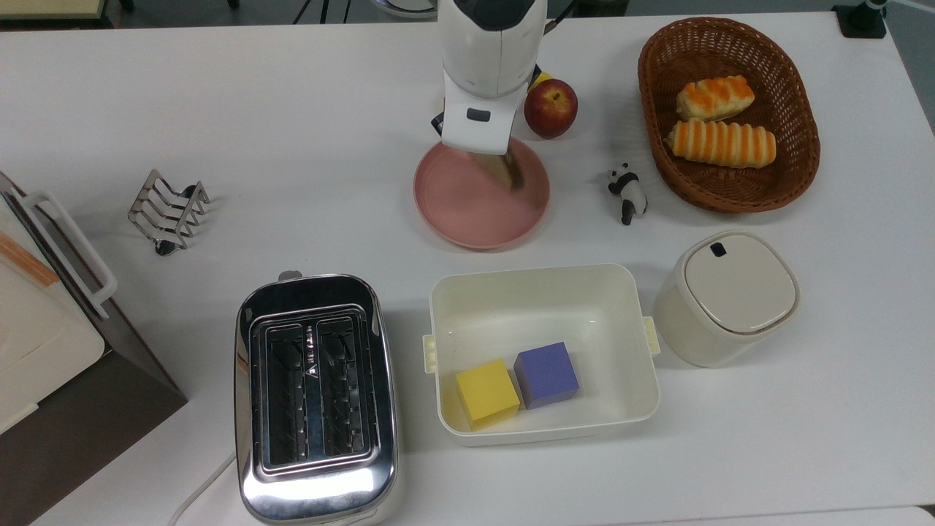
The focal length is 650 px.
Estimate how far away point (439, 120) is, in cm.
72.1
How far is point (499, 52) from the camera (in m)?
0.493
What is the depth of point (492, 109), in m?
0.598
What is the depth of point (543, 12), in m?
0.484
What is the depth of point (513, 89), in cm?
58.6
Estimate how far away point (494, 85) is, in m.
0.568
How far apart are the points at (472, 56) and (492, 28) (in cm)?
3.8
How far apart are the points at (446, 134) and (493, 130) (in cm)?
4.4
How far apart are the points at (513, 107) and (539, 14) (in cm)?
12.7
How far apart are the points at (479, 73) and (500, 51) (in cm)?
4.4
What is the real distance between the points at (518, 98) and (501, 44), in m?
0.115
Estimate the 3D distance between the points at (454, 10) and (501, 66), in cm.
6.6
